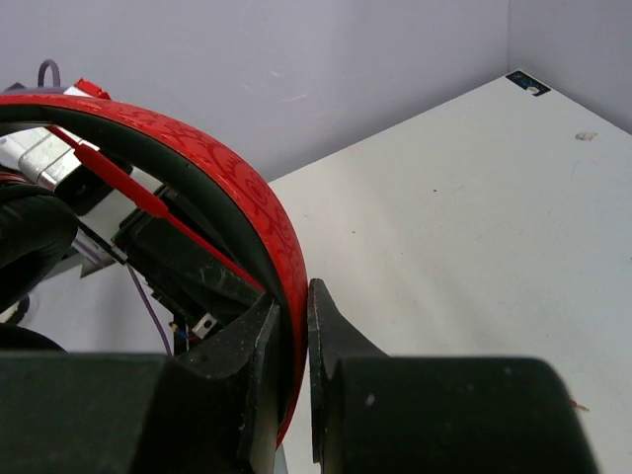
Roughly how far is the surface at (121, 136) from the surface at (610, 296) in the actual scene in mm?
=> 594 mm.
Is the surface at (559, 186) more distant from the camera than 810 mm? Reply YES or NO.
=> NO.
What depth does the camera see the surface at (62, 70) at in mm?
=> 659 mm.
